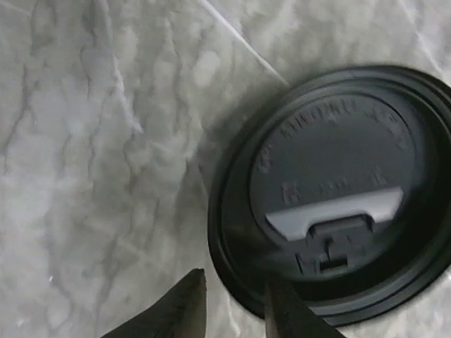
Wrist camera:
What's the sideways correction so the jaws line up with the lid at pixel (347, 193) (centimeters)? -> right: 3.9 cm
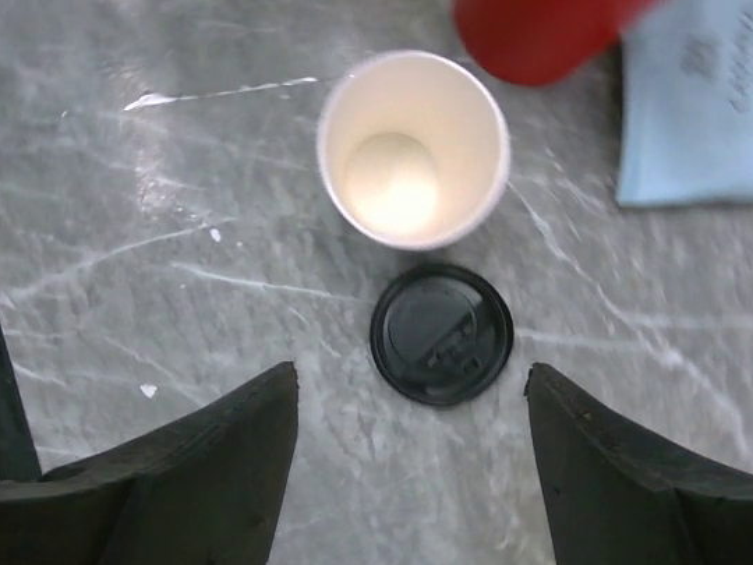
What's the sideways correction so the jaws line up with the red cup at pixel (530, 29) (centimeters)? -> right: 5.8 cm
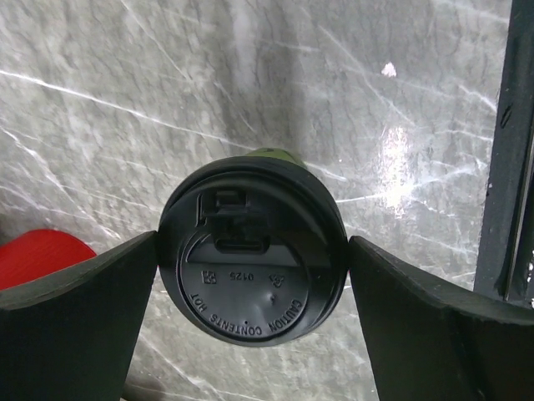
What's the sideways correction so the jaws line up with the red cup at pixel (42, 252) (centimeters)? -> left: 18.1 cm
